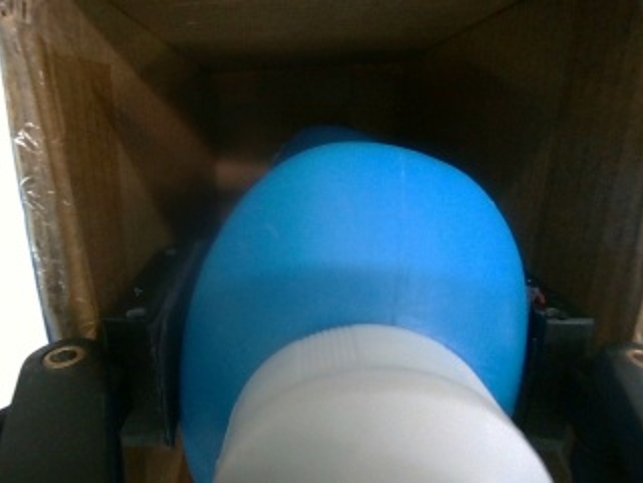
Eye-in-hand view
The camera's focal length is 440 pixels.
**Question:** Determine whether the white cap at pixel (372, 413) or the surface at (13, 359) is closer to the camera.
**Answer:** the white cap at pixel (372, 413)

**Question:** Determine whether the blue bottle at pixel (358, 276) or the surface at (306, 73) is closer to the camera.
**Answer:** the blue bottle at pixel (358, 276)

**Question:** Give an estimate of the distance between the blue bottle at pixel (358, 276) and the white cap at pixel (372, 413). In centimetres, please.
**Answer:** 2 cm

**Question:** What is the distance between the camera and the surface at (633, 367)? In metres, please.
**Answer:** 0.07 m

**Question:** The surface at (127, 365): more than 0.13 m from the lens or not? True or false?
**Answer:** false

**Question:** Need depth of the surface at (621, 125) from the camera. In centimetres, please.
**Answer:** 8 cm

